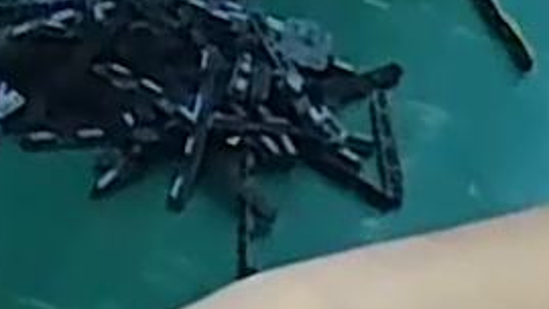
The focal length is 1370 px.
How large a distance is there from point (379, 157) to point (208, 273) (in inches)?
3.22

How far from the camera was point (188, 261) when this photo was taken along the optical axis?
439 mm

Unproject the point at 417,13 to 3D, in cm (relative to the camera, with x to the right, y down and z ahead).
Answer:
(5.9, -5.9, 56.6)

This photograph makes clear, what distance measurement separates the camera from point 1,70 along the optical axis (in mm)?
486

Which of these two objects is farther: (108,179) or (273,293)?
(108,179)

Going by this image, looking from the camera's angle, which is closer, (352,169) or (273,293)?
(273,293)

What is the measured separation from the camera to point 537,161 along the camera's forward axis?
500 millimetres

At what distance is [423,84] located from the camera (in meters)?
0.522

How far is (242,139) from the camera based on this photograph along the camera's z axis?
473mm

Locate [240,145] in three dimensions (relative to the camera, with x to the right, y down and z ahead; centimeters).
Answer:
(-1.2, -0.3, 47.3)

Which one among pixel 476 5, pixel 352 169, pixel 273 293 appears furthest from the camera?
pixel 476 5

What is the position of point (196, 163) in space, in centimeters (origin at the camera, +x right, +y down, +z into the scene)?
(-2.6, 0.3, 46.1)

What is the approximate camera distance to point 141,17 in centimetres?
49.8

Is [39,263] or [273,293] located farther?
[39,263]

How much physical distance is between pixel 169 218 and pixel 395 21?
158 millimetres

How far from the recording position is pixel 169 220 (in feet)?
1.481

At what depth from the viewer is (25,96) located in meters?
0.481

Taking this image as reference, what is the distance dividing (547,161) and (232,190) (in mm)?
120

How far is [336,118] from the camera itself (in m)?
0.501

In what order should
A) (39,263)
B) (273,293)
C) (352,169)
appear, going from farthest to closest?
(352,169) → (39,263) → (273,293)

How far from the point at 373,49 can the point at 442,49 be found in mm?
28

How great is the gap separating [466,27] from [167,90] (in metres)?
0.147

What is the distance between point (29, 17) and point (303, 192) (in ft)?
0.392
